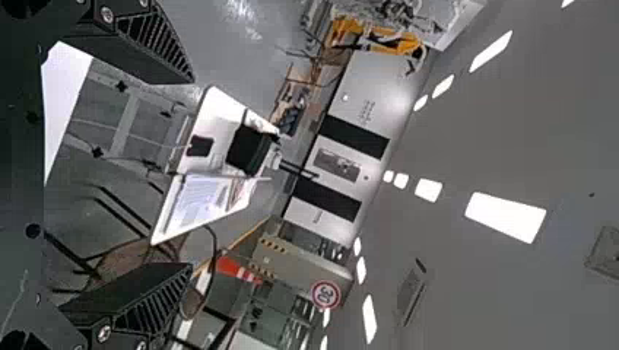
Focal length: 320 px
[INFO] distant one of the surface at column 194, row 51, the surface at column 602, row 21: The surface at column 602, row 21.
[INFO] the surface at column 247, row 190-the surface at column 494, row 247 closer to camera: The surface at column 247, row 190.
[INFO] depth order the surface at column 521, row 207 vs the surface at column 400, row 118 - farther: The surface at column 400, row 118.
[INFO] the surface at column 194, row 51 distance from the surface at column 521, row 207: 278 cm.
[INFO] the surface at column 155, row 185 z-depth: 226 cm.
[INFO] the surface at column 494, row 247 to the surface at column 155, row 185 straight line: 279 cm.
